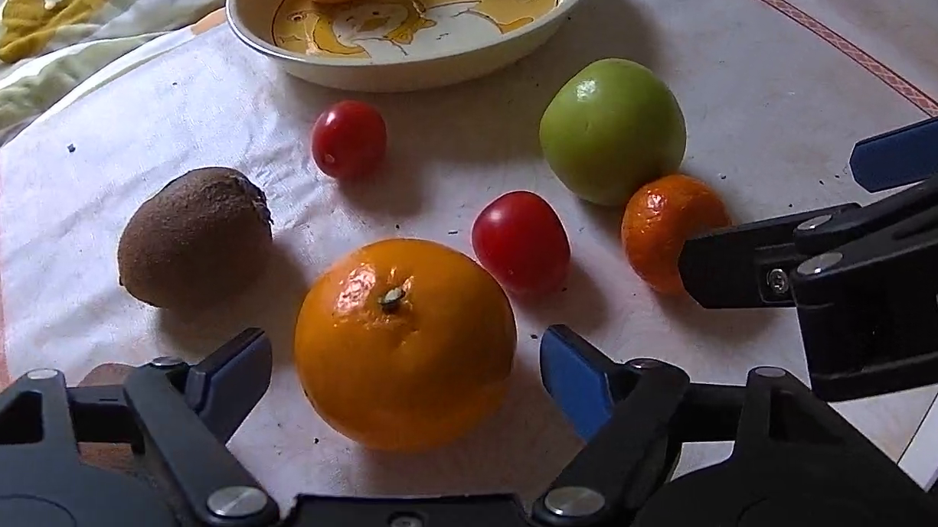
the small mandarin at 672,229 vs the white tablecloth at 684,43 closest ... small mandarin
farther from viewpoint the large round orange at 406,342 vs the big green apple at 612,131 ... big green apple
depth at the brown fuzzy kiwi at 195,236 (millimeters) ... 185
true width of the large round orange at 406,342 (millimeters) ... 55
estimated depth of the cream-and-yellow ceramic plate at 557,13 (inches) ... 9.4
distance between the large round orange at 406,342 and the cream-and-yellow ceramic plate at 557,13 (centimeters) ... 17.5
